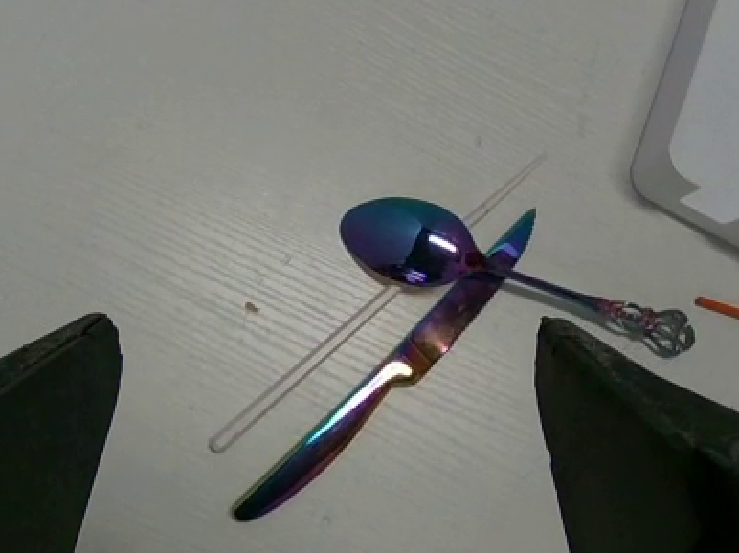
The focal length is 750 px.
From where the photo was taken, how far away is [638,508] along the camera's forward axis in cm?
9.7

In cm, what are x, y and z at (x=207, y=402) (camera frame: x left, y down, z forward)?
(7.5, 5.8, 35.0)

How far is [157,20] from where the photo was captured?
1.246 feet

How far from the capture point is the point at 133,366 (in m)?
0.345

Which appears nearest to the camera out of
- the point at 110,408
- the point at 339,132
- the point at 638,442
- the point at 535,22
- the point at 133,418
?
the point at 638,442

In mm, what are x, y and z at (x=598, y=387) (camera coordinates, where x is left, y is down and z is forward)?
(-33, 16, 112)

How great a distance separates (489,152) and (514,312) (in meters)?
0.088

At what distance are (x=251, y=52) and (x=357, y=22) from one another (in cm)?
6.2

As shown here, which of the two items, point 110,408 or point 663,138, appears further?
point 663,138

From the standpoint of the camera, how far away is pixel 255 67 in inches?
15.23

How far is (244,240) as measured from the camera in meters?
0.368

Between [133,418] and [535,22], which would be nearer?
[133,418]

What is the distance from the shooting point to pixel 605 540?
0.359 feet

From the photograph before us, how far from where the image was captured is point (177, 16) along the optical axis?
1.254 feet

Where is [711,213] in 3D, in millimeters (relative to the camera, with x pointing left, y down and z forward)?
(-189, -35, 418)

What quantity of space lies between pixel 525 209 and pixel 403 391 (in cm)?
12.0

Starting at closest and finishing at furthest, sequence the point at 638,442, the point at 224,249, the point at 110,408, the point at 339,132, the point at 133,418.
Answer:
the point at 638,442 → the point at 110,408 → the point at 133,418 → the point at 224,249 → the point at 339,132

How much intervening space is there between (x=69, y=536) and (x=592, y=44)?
0.404m

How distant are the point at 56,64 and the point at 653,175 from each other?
316 mm

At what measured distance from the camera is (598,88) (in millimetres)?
433

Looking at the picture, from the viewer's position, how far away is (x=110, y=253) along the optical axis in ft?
1.155

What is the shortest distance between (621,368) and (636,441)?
0.018 m

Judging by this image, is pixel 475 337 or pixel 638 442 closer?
pixel 638 442
